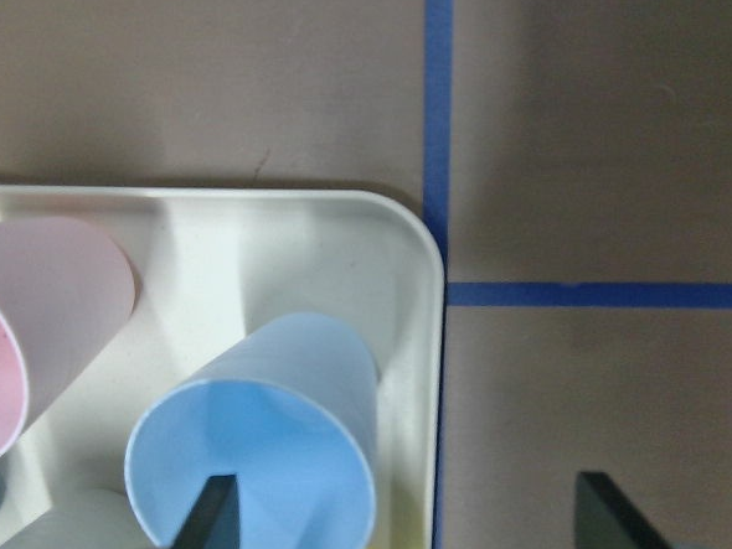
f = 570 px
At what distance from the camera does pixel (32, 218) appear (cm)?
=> Its depth is about 22.1cm.
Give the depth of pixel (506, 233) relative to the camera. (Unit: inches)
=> About 8.8in.
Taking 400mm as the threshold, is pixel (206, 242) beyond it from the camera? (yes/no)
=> no
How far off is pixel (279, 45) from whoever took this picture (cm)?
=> 21.3cm, roughly.
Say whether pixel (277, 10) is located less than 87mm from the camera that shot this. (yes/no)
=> no
